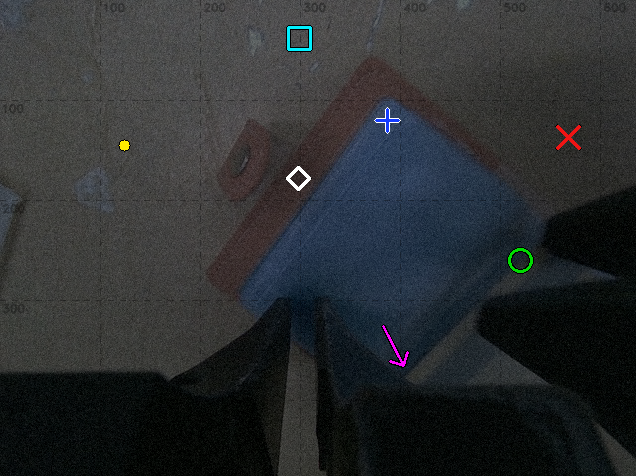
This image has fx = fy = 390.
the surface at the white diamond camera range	14.3 cm
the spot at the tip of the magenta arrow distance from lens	15.3 cm
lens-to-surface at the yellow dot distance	14.6 cm
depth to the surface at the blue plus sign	13.1 cm
